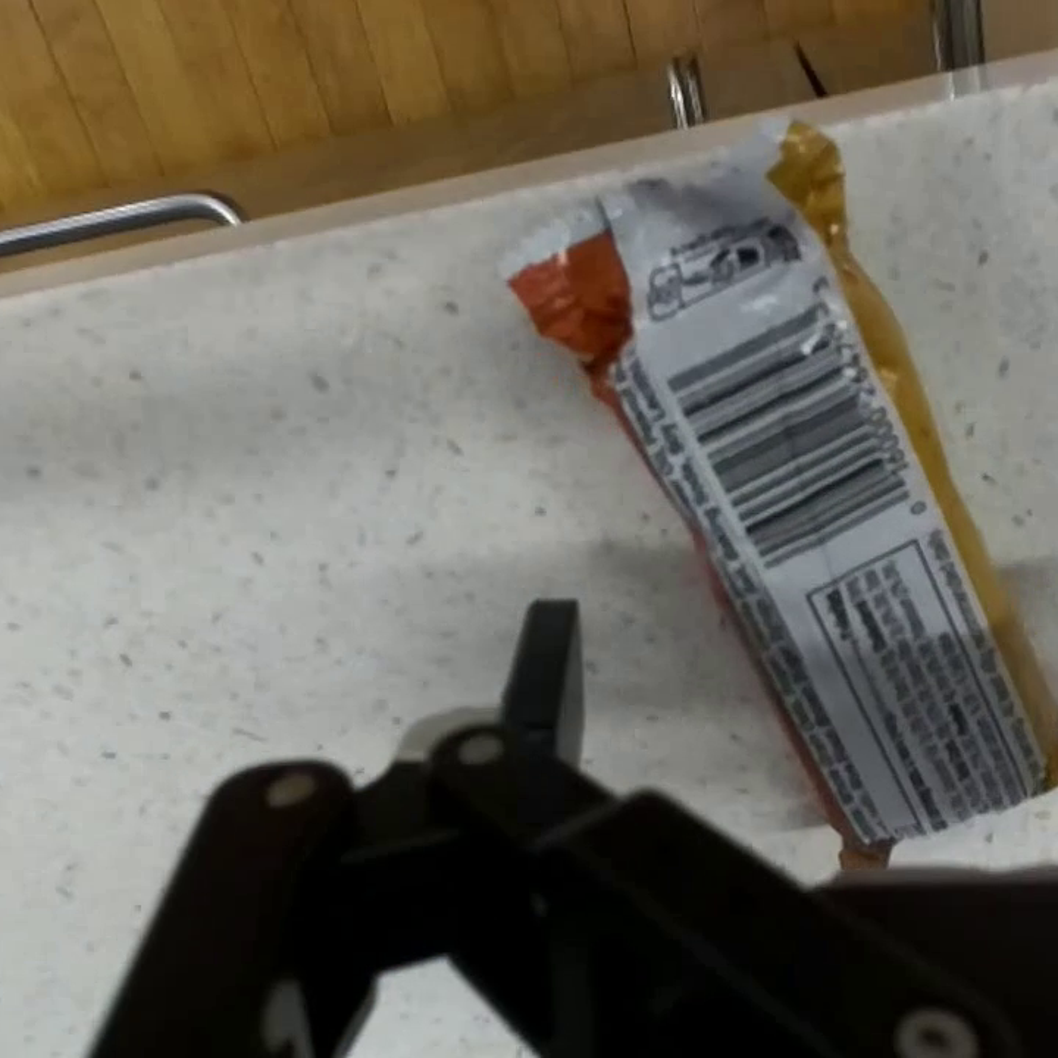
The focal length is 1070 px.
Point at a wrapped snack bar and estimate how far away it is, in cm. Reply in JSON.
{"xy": [811, 500], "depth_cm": 15.1}
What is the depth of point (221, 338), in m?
0.174
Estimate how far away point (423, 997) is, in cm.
24.1
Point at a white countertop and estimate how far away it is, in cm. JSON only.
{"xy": [85, 619], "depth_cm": 20.1}
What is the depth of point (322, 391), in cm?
17.7
